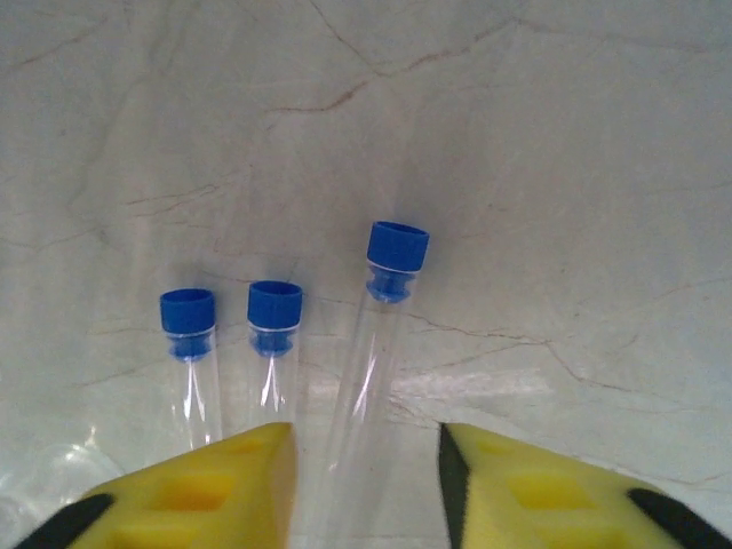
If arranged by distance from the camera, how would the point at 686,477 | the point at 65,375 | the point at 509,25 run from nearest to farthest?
the point at 509,25
the point at 686,477
the point at 65,375

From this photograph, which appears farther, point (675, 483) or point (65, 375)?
point (65, 375)

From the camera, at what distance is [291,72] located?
4.78 inches

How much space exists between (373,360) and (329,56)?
87 mm

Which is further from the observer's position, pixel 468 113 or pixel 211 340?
pixel 211 340

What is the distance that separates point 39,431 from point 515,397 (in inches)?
6.70

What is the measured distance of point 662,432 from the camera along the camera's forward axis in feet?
0.43

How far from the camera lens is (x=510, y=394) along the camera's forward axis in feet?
0.44

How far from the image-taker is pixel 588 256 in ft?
0.40

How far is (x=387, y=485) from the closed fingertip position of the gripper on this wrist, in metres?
0.07

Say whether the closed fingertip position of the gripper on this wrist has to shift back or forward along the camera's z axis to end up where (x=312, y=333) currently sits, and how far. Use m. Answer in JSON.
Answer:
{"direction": "forward", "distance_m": 0.046}

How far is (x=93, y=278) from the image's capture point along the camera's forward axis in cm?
14.6

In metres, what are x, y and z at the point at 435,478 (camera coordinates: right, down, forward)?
(0.024, 0.066, 0.145)

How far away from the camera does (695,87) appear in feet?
0.35

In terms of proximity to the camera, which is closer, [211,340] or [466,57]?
[466,57]

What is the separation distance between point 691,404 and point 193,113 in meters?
0.16

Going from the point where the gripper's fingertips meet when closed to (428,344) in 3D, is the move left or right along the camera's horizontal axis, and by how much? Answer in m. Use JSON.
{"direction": "right", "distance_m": 0.019}

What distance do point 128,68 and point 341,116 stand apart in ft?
0.21

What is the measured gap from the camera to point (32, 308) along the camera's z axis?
153 mm

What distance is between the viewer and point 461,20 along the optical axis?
11.2cm

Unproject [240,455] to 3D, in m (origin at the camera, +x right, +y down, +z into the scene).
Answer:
(-0.020, 0.030, 0.075)

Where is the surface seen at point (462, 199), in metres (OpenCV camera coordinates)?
(0.028, -0.021, 0.123)

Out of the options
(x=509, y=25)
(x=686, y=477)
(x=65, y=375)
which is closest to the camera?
(x=509, y=25)

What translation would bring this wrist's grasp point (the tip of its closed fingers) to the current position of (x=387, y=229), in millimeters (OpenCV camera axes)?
(5, -47, 26)

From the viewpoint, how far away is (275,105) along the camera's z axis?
0.12m

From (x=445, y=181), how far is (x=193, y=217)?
7.5cm

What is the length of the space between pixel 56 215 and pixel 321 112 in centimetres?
9.3
